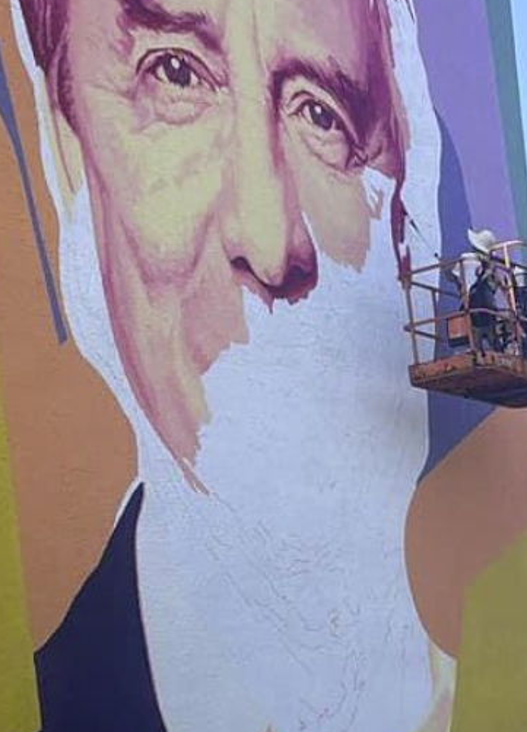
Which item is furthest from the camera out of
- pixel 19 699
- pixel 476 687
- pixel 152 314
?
pixel 476 687

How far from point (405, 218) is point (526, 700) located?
5.16 m

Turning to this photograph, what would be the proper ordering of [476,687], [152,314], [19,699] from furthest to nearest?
[476,687] > [152,314] > [19,699]

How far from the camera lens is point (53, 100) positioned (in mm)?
12248

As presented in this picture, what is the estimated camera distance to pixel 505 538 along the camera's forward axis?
17.3m

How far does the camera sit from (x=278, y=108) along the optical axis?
14.8m

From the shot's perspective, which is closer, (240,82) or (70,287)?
(70,287)

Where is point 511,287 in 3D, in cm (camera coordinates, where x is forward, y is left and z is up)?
(1601, -239, 76)

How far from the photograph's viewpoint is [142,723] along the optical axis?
466 inches

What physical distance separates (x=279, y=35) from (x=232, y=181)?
69.1 inches

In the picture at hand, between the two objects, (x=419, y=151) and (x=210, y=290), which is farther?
(x=419, y=151)

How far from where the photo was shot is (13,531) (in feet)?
36.3

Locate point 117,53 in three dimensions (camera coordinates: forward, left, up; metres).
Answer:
(13.06, 1.17, 2.50)

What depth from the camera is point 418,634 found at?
50.5 ft

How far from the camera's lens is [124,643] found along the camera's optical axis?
11828mm

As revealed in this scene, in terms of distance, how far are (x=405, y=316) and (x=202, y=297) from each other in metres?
3.32

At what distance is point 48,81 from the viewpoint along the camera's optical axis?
1224 cm

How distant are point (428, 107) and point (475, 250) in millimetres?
1603

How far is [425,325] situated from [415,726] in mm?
3883

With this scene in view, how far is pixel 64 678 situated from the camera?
1124cm

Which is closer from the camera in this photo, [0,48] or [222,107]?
[0,48]

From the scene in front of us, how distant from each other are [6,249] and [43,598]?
8.11 feet

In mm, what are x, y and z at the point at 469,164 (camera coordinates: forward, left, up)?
(18178, -2251, 2212)
